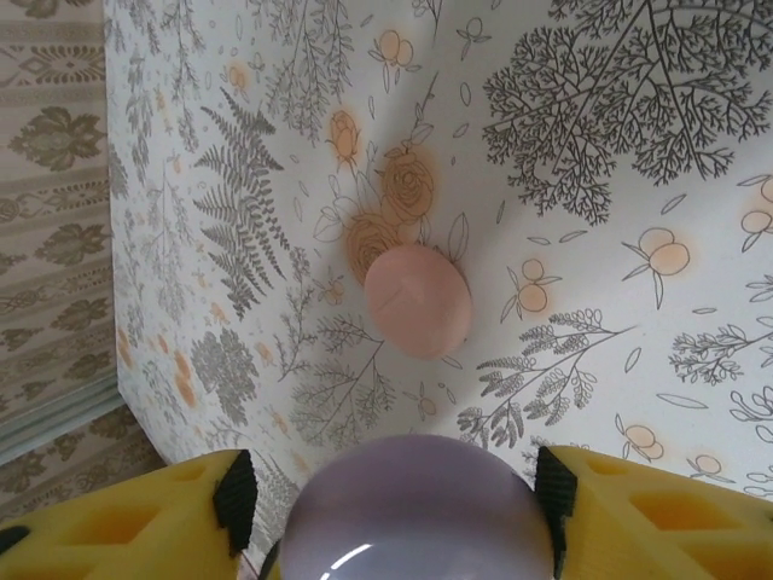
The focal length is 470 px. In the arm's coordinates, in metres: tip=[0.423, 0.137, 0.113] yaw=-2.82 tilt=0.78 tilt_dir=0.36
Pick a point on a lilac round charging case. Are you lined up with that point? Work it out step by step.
Lilac round charging case: at (417, 526)
Spot straight below the gripper: (395, 469)
Offset right in the picture ~ 0.015 m
Offset up in the picture ~ 0.007 m, ignoring height (the point only appears below the landing spot because of the viewpoint)
Picture right, in the arm's axes = (cos(yaw), sin(yaw)) = (cos(-2.82), sin(-2.82)) = (-0.949, -0.316)
Picture up, in the arm's axes = (-sin(yaw), cos(yaw)) = (0.316, -0.949)
Move = offset right * picture right + offset up * picture up = 0.015 * (-0.949, -0.316) + 0.007 * (0.316, -0.949) = (-0.012, -0.011) m
Goal = tip + move = (0.423, 0.137) + (-0.012, -0.011) = (0.411, 0.126) m
Distance to move = sqrt((-0.012)**2 + (-0.011)**2) = 0.016 m
Lined up (within 0.02 m)? 0.016 < 0.02, so yes
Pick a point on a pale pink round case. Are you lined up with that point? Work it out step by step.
Pale pink round case: at (419, 301)
Spot straight below the gripper: (395, 469)
Offset right in the picture ~ -0.058 m, ignoring height (the point only appears right of the landing spot because of the viewpoint)
Offset up in the picture ~ -0.012 m, ignoring height (the point only appears above the landing spot because of the viewpoint)
Picture right, in the arm's axes = (cos(yaw), sin(yaw)) = (cos(-2.82), sin(-2.82)) = (-0.949, -0.316)
Picture up, in the arm's axes = (-sin(yaw), cos(yaw)) = (0.316, -0.949)
Move = offset right * picture right + offset up * picture up = -0.058 * (-0.949, -0.316) + (-0.012) * (0.316, -0.949) = (0.051, 0.030) m
Goal = tip + move = (0.423, 0.137) + (0.051, 0.030) = (0.474, 0.167) m
Distance to move = sqrt(0.051**2 + 0.030**2) = 0.059 m
Lined up (within 0.02 m)? 0.059 >= 0.02, so no
